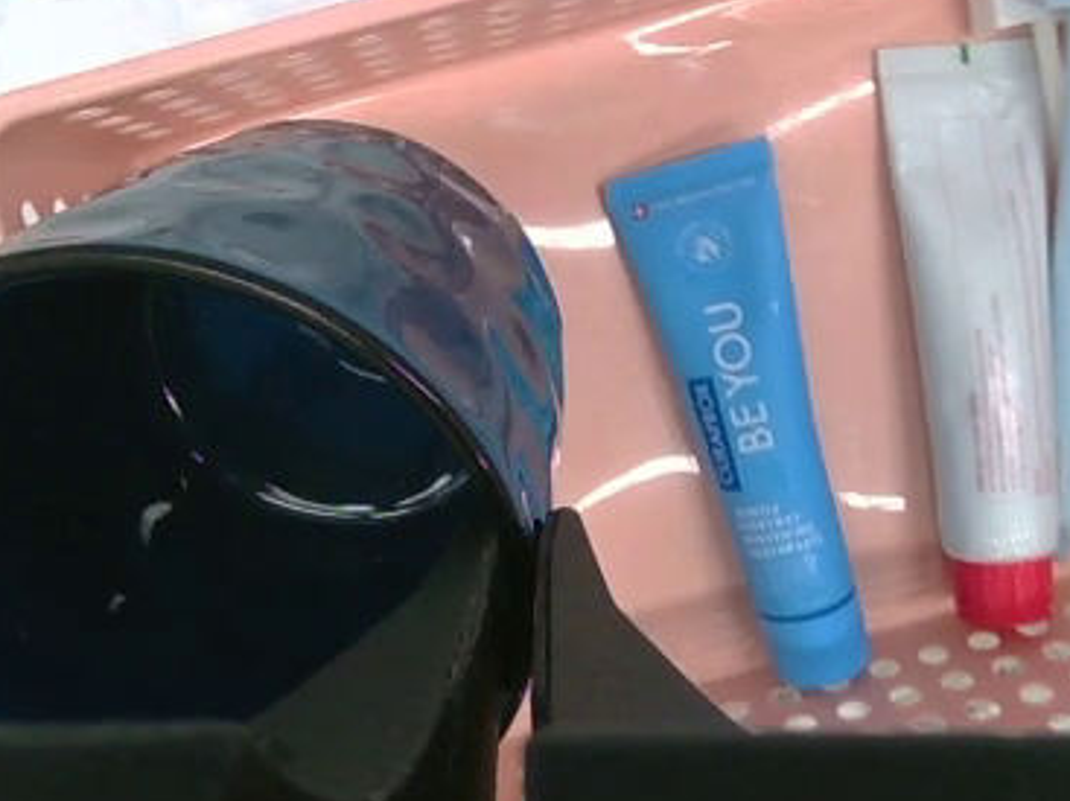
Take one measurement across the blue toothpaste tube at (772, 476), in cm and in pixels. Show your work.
True span ~ 15.0 cm
Edges: (684, 158), (831, 686)
Span in pixels = sqrt((831 - 684)**2 + (686 - 158)**2) = 548 px
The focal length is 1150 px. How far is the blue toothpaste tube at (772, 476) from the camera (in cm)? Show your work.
Distance = focal length * true span / span in pixels = 1150 * 15.0 / 548 = 31.5 cm
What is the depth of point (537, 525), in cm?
13.8
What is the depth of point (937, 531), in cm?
33.8
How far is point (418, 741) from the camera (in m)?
0.08
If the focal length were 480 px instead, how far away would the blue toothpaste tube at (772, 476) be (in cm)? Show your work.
Distance = focal length * true span / span in pixels = 480 * 15.0 / 548 = 13.1 cm
